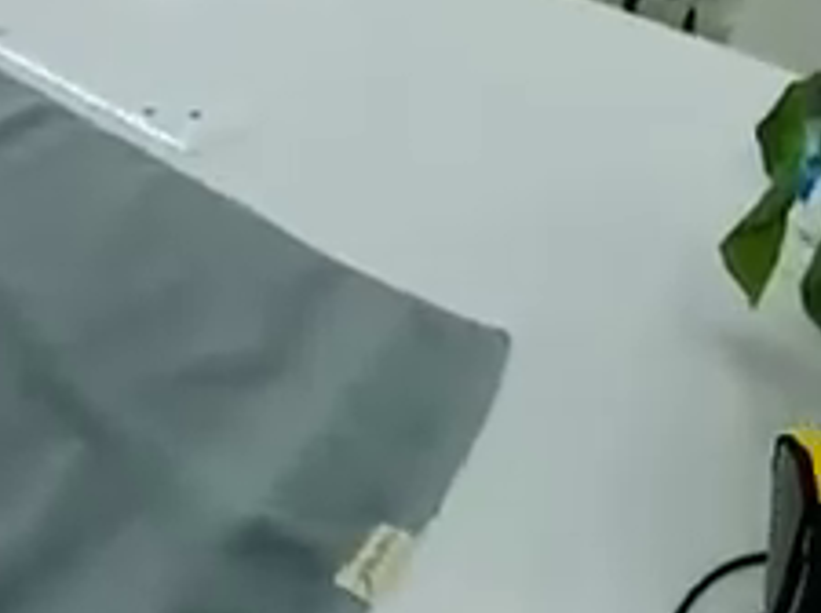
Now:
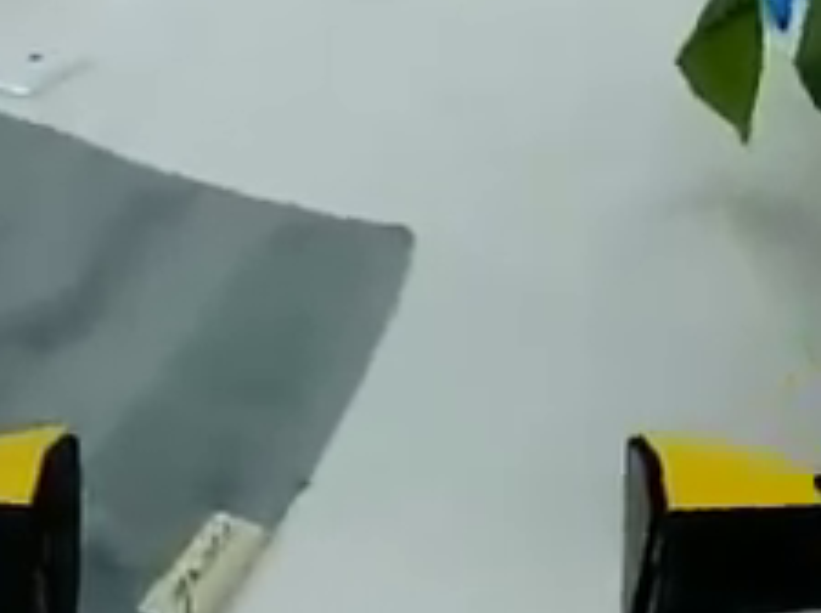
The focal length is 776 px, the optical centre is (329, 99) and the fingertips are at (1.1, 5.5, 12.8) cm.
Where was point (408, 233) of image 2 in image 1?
[506, 335]
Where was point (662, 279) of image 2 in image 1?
[683, 400]
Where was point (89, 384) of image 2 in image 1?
[280, 419]
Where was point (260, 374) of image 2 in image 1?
[403, 427]
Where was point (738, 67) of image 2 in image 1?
[763, 257]
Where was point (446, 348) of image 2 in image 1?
[529, 426]
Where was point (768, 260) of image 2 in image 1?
[757, 395]
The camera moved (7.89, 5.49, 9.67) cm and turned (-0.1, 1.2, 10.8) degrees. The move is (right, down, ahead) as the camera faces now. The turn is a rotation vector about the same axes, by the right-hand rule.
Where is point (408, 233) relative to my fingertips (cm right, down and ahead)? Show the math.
In image 1: (506, 335)
Lens distortion: too large to triangulate
Depth ≈ 30.7 cm
Right of the camera = (x - centre x) × depth / focal length = (408 - 329) × 30.7 / 776 = 3.1 cm
Down from the camera = (y - centre y) × depth / focal length = (233 - 99) × 30.7 / 776 = 5.3 cm
From the fingertips = (right, down, depth) - fingertips = (3.1, 5.3, 30.7) - (1.1, 5.5, 12.8) = (2.0, -0.2, 17.9) cm
If I closed now, would that point be between the fingertips? no
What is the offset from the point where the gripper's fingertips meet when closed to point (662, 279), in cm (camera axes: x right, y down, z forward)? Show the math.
In image 1: (683, 400)
Lens distortion: too large to triangulate
Depth ≈ 27.4 cm
Right of the camera ≈ 12.8 cm
Down from the camera ≈ 6.9 cm
From the fingertips = (right, down, depth) - fingertips = (12.8, 6.9, 27.4) - (1.1, 5.5, 12.8) = (11.7, 1.4, 14.6) cm
If I closed now, would that point be between the fingertips? no
